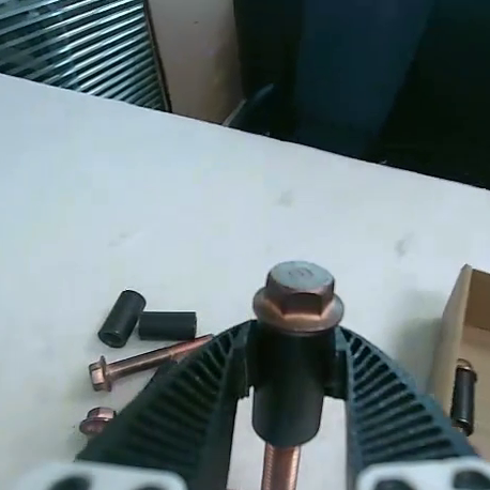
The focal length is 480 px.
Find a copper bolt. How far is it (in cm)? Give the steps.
Pixel: (281, 460)
Opposite edges: (262, 477), (296, 480)
Span in the image = √((296 − 262)² + (480 − 477)²) = 34 px
Physical span ≈ 1.0 cm
Depth = focal length × physical span / span in the image = 480 × 1.0 / 34 = 14.1 cm
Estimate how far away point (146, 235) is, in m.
0.386
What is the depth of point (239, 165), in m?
0.472
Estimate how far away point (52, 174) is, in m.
0.440
